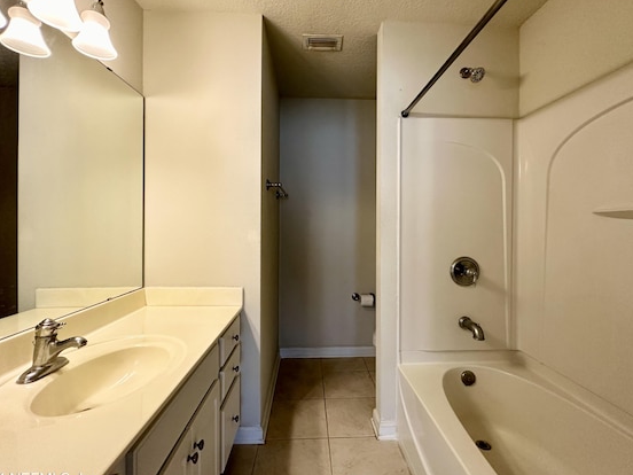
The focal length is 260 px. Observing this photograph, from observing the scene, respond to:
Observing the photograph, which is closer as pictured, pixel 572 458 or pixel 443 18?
pixel 572 458

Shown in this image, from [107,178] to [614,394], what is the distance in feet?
8.01

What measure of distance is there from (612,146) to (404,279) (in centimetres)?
109

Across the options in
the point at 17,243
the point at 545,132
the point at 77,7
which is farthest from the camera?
the point at 545,132

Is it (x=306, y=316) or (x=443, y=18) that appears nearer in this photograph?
(x=443, y=18)

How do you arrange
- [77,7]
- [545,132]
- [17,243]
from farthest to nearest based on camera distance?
1. [545,132]
2. [77,7]
3. [17,243]

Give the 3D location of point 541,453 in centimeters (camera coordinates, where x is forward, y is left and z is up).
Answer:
(125, -108, -103)

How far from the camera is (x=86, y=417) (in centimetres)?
63

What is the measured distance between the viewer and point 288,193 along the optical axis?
2.51m

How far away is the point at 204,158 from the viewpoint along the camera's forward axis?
147cm

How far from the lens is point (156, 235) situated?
150 centimetres

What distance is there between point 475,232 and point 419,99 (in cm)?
84

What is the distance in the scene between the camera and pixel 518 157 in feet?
4.95

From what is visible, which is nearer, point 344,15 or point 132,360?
point 132,360

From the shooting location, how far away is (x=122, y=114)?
1339mm

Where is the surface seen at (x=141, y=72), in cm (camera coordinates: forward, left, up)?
(147, 98, 93)

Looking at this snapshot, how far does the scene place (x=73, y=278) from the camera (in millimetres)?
1135

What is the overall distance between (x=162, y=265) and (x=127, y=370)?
61cm

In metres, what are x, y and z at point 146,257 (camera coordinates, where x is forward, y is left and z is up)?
(1.51, 0.95, -0.11)

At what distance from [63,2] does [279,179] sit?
1.66 meters

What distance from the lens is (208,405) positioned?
3.40 ft

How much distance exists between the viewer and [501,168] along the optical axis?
4.98 feet

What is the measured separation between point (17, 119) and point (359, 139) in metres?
2.21
